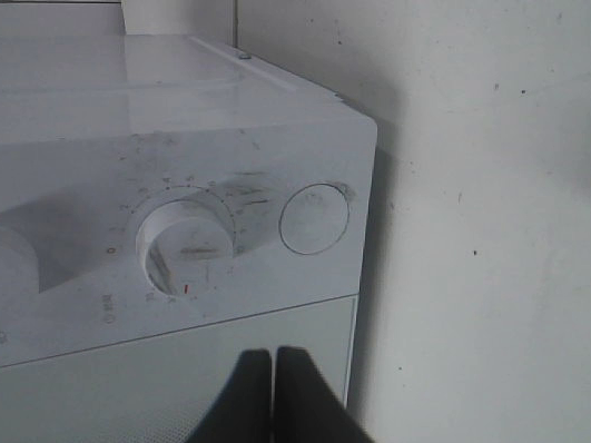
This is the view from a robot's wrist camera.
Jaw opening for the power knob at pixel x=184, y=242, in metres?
About 0.038 m.
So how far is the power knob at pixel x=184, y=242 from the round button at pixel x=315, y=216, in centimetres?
My estimate is 6.7 cm.
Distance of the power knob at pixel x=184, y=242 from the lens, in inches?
The camera is 8.5 in from the power knob at pixel x=184, y=242.
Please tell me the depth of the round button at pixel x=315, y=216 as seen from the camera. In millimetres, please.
That's 253 mm.
